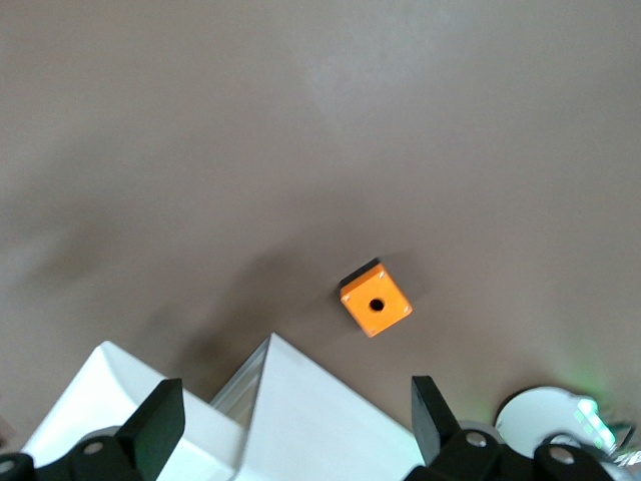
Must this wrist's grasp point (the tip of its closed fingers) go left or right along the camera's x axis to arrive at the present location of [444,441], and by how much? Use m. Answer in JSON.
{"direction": "right", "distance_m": 0.046}

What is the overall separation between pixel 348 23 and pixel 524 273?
44.8cm

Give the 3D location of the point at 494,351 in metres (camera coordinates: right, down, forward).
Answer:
(0.287, 0.183, 0.645)

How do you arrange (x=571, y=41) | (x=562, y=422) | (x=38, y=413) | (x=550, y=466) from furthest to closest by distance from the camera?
(x=38, y=413) → (x=562, y=422) → (x=571, y=41) → (x=550, y=466)

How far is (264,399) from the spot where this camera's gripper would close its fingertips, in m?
0.346

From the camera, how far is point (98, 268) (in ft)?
2.006

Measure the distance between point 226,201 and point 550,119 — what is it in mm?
474

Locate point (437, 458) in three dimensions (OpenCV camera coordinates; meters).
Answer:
(0.029, 0.055, 0.098)

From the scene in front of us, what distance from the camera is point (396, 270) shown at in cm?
60.5

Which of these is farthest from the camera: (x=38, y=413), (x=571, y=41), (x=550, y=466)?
(x=38, y=413)

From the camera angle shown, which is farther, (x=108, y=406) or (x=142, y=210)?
(x=142, y=210)

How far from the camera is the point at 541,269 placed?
600 millimetres

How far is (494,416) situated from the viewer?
68.5cm

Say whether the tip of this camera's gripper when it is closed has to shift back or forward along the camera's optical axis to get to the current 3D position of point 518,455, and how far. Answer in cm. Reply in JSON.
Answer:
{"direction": "back", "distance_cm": 5.8}

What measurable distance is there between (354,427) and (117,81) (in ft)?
1.962

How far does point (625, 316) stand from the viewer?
62.1cm

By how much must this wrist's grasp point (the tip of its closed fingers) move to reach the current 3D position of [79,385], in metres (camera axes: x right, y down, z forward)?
(-0.251, 0.095, 0.250)

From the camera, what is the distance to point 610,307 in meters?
0.617

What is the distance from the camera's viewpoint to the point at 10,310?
0.636 m

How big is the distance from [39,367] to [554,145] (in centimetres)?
90.3

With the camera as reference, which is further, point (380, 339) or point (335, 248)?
point (380, 339)

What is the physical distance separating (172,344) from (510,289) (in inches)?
22.02

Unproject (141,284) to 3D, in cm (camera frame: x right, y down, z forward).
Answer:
(-29.0, 6.7, 61.8)

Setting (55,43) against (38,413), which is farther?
(38,413)

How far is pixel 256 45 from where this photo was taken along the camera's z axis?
514mm

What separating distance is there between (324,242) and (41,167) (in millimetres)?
432

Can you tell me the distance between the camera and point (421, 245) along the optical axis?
23.30 inches
